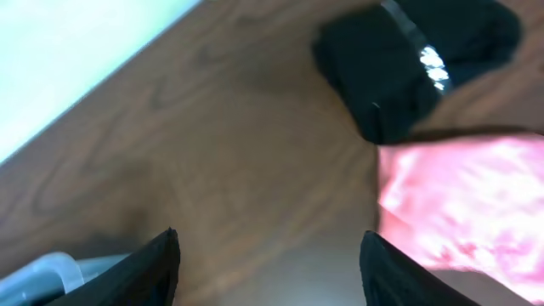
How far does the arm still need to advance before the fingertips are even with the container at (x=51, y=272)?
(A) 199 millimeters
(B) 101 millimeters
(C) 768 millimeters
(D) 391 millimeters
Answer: B
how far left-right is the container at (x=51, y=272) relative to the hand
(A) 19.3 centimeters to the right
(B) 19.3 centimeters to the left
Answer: B
